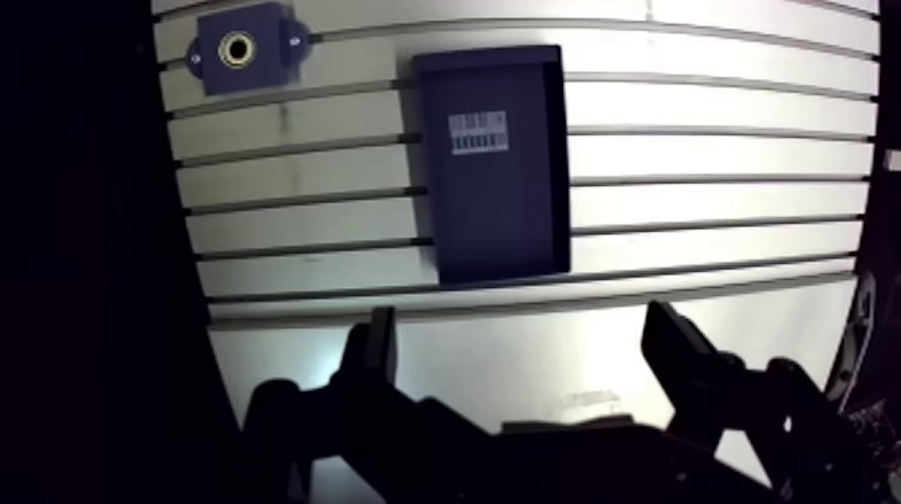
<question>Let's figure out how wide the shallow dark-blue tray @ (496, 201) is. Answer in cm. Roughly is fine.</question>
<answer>13cm.</answer>
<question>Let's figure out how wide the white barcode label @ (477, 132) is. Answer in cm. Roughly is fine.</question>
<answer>4cm.</answer>
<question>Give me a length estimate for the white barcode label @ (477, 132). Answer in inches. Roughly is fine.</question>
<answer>2in.</answer>
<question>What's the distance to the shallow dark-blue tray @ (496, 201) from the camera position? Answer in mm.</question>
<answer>471mm.</answer>
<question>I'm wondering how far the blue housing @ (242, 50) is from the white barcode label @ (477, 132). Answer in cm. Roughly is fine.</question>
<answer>22cm.</answer>
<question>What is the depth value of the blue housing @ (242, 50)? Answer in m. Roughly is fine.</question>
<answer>0.40m.</answer>
